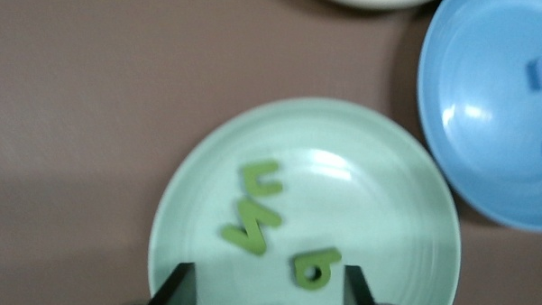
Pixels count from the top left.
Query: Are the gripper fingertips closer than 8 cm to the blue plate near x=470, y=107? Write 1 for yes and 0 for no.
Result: 0
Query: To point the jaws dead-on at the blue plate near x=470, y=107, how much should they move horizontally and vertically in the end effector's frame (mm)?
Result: right by 137 mm and up by 90 mm
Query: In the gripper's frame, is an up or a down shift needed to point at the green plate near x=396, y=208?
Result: up
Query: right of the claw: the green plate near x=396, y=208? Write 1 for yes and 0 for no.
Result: 1
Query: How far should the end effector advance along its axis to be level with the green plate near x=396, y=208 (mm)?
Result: 73 mm
